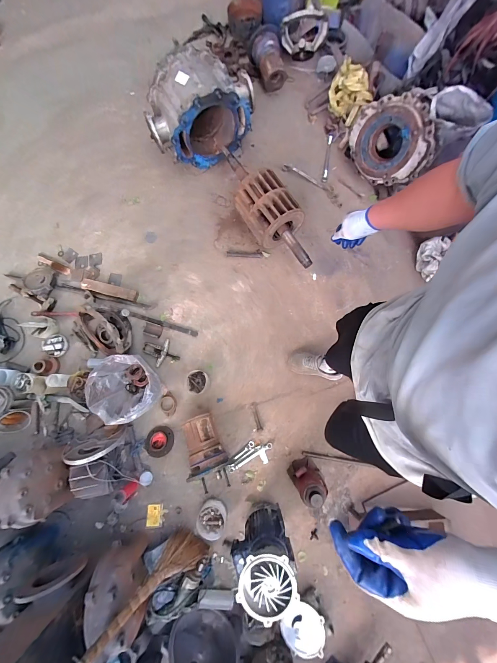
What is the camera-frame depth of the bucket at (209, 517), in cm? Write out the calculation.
Opposite edges: (211, 498), (211, 542)
Actual size parallel to the image plane: about 22.8 cm
Size in pixels = 542 - 498 = 44 px
Focal length: about 260 px
Distance = focal length * actual size / size in pixels = 260 * 22.8 / 44 = 134.7 cm
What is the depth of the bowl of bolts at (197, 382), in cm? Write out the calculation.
Opposite edges: (197, 369), (197, 394)
Actual size parallel to the image plane: about 13.9 cm
Size in pixels = 394 - 369 = 25 px
Distance = focal length * actual size / size in pixels = 260 * 13.9 / 25 = 144.6 cm
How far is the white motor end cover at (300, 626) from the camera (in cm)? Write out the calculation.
Opposite edges: (302, 601), (302, 659)
Actual size parallel to the image plane: about 26.4 cm
Size in pixels = 659 - 601 = 58 px
Distance = focal length * actual size / size in pixels = 260 * 26.4 / 58 = 118.3 cm
